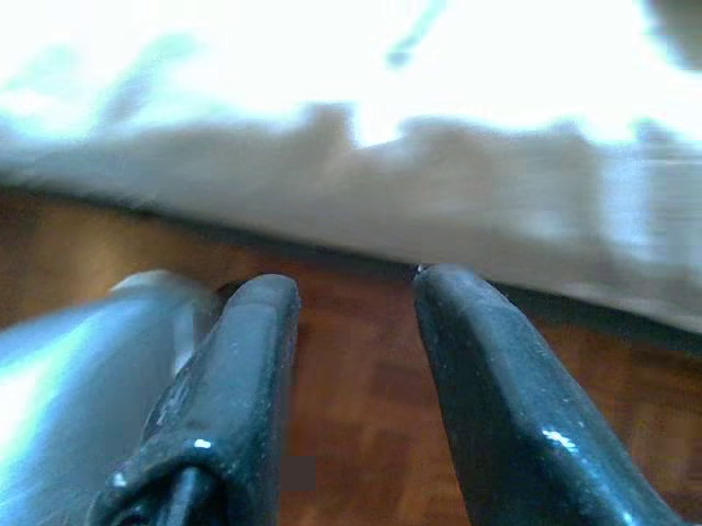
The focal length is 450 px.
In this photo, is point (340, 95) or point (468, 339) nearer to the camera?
point (468, 339)

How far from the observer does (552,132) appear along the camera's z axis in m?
0.195

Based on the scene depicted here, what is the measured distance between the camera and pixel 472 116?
194mm

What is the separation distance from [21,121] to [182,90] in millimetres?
90

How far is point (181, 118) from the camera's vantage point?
0.211 m

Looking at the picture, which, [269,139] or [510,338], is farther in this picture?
[269,139]

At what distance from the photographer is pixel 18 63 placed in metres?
0.205

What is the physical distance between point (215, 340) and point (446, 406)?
0.045 metres

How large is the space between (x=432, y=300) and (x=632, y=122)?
16.7cm

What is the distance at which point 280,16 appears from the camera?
187 millimetres

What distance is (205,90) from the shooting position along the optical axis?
0.200m

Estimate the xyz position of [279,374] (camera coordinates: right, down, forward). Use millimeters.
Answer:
(-11, 17, 65)

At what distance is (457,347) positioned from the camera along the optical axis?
0.072m

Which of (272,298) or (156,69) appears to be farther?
(156,69)

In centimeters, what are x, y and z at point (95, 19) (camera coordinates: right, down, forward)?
(-11.3, -10.8, 19.4)

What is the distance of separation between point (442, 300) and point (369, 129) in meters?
0.140

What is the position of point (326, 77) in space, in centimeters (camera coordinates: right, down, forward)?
(-1.1, -8.1, 19.2)

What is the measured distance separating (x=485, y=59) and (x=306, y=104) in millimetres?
80

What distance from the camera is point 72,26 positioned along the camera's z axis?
0.196 m

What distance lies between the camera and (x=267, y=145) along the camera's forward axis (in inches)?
8.43

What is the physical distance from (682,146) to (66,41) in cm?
28.2
